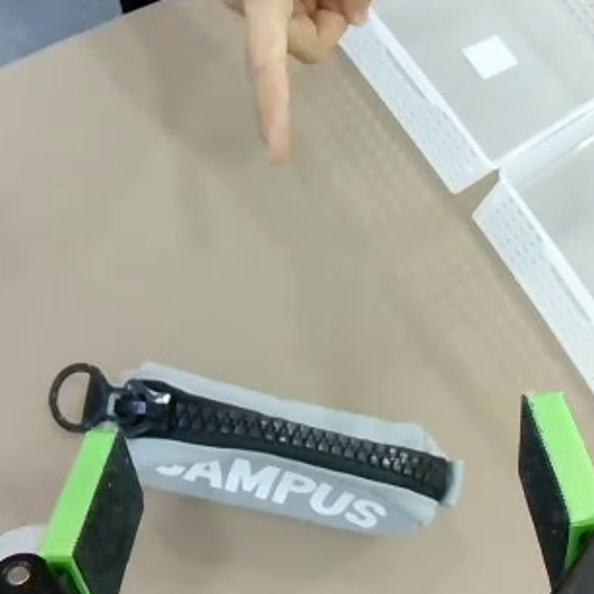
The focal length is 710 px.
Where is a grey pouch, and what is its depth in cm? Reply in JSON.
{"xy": [212, 441], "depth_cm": 37.3}
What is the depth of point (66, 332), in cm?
46.9
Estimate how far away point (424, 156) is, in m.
0.58
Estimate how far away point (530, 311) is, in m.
0.55
